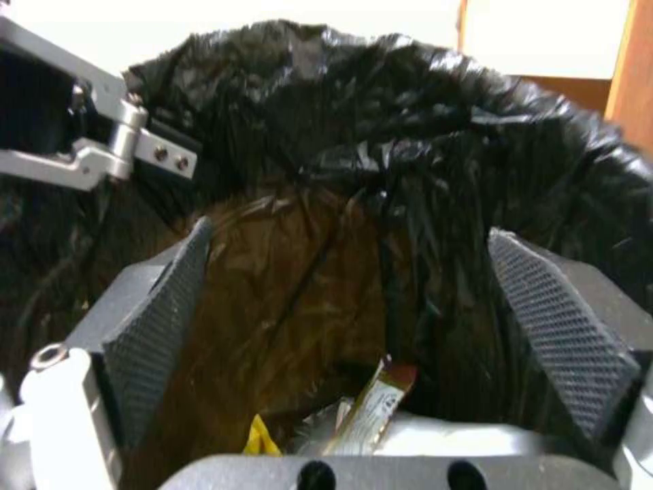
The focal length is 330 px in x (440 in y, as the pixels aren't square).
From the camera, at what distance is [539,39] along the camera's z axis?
736 millimetres

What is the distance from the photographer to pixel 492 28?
82.6 centimetres

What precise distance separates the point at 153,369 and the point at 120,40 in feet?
2.09

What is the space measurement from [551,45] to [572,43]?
42 millimetres

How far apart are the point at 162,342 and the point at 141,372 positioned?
10 millimetres

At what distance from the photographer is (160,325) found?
87 mm

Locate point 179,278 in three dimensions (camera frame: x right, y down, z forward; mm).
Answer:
(-43, 8, 98)

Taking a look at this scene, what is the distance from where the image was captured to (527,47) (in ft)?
2.50

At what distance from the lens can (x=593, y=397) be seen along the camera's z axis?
77mm

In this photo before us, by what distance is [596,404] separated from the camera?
76 mm

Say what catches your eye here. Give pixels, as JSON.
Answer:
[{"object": "yellow scrap", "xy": [258, 436]}, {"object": "foil wrapper", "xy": [371, 409]}]

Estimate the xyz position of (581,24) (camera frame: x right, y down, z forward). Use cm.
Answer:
(50.8, -32.0, 66.5)

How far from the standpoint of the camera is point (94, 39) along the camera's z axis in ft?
1.82

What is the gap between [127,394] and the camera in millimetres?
74
